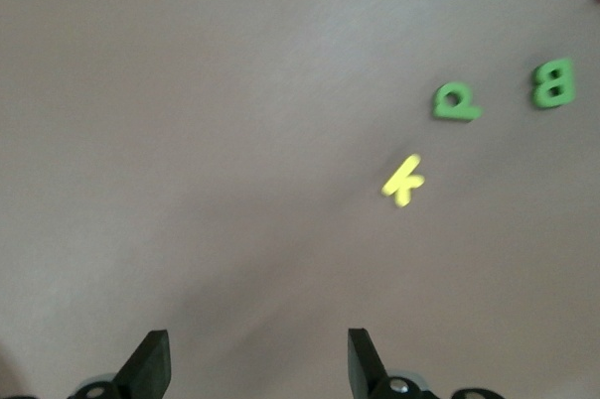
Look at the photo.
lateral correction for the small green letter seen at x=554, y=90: Right.
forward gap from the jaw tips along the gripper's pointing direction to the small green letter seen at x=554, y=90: 12 centimetres.
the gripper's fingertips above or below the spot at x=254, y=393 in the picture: Above.
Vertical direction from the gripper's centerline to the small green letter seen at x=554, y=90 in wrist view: Up.
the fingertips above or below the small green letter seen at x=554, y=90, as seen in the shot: Below.
